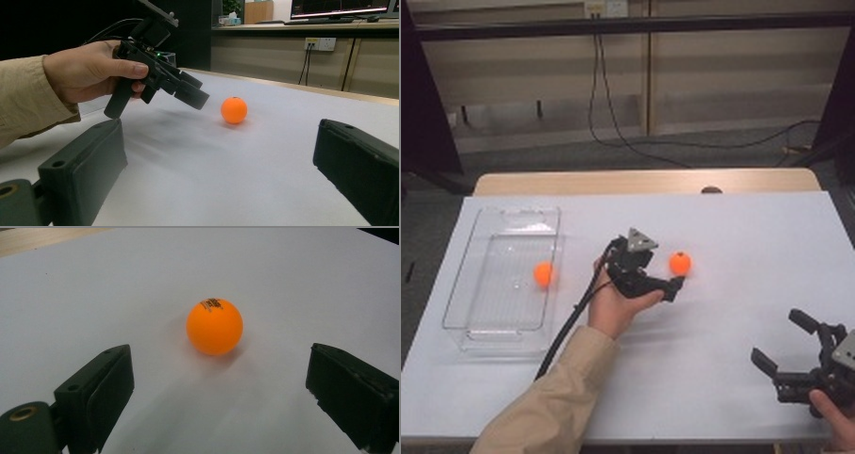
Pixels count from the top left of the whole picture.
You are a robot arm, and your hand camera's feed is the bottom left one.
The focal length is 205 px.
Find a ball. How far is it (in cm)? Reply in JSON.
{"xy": [214, 326], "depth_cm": 13.0}
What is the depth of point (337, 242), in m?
0.289
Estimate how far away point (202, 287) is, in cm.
20.4
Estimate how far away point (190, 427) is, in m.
0.125
